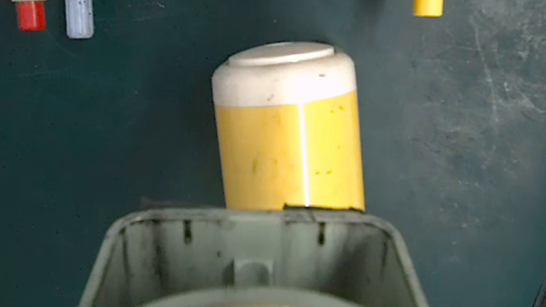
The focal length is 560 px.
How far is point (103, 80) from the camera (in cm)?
25.4
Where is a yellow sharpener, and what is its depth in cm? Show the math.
Position in the image: (289, 138)
Opposite edges: (218, 134), (358, 123)
Size in the image = sqrt((358 - 218)^2 + (134 - 123)^2) = 140 px
Physical size ≈ 4.4 cm
Distance from the camera = focal length * physical size / size in the image = 560 * 4.4 / 140 = 17.6 cm
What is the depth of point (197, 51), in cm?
24.9
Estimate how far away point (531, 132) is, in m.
0.241
